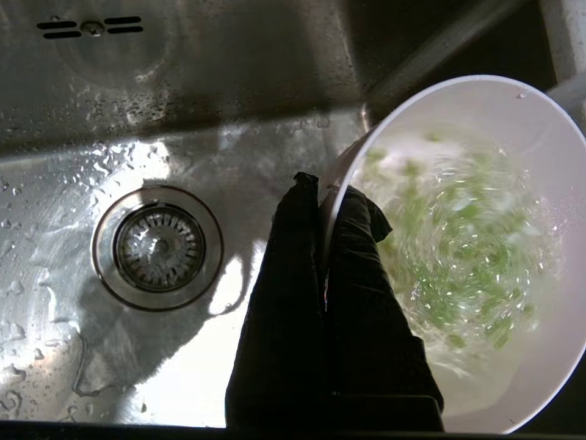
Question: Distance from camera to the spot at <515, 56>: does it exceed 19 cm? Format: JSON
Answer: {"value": true}

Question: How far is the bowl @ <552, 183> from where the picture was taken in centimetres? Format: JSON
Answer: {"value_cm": 17.2}

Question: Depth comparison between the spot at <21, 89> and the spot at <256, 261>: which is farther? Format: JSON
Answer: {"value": "spot at <256, 261>"}

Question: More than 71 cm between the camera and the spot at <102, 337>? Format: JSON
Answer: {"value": false}

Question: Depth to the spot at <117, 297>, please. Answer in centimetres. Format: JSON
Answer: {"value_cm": 35.8}

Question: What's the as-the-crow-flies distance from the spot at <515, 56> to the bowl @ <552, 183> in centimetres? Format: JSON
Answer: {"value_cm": 11.7}

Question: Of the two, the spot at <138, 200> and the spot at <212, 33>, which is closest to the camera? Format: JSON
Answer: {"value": "spot at <212, 33>"}

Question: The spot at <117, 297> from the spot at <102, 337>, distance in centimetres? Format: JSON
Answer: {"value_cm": 3.8}

